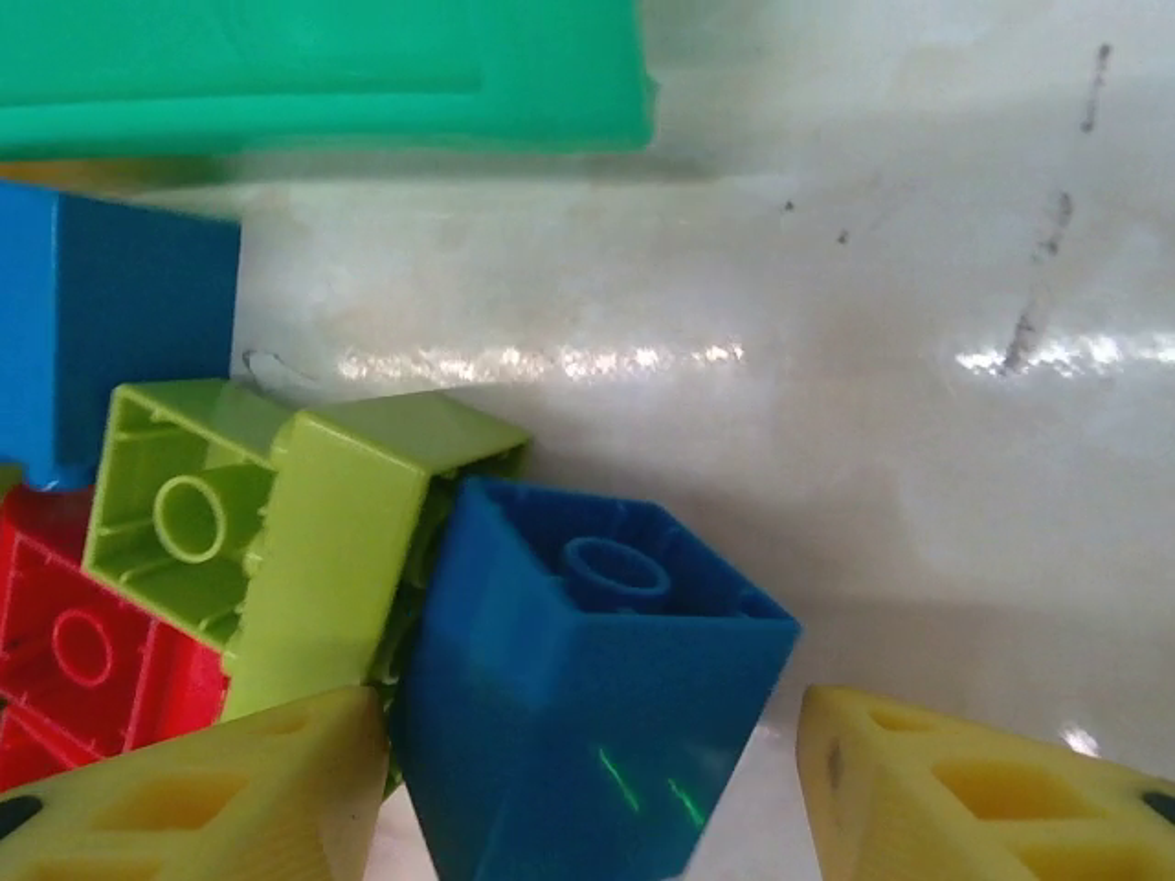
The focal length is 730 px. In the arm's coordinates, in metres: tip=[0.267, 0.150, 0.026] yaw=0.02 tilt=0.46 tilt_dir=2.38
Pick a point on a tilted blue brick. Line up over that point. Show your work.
Tilted blue brick: at (570, 606)
Spot straight below the gripper: (592, 721)
Gap right in the picture ~ 0.003 m
Gap up in the picture ~ 0.022 m
Picture right, in the arm's axes = (cos(yaw), sin(yaw)) = (cos(0.02), sin(0.02)) = (1.000, 0.020)
Picture up, in the arm's axes = (-sin(yaw), cos(yaw)) = (-0.020, 1.000)
Move = gap right * picture right + gap up * picture up = 0.003 * (1.000, 0.020) + 0.022 * (-0.020, 1.000) = (0.003, 0.022) m
New position = tip + move = (0.267, 0.150) + (0.003, 0.022) = (0.270, 0.172) m
Distance to move = sqrt(0.003**2 + 0.022**2) = 0.022 m
Lined up to begin with (within 0.02 m)? 0.022 >= 0.02, so no
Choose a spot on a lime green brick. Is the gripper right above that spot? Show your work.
Lime green brick: at (331, 551)
Spot straight below the gripper: (592, 721)
Gap right in the picture ~ -0.030 m
Gap up in the picture ~ 0.023 m
Picture right, in the arm's axes = (cos(yaw), sin(yaw)) = (cos(0.02), sin(0.02)) = (1.000, 0.020)
Picture up, in the arm's axes = (-sin(yaw), cos(yaw)) = (-0.020, 1.000)
Move = gap right * picture right + gap up * picture up = -0.030 * (1.000, 0.020) + 0.023 * (-0.020, 1.000) = (-0.030, 0.022) m
New position = tip + move = (0.267, 0.150) + (-0.030, 0.022) = (0.237, 0.172) m
Distance to move = sqrt((-0.030)**2 + 0.022**2) = 0.037 m
Lined up (within 0.02 m)? 0.037 >= 0.02, so no
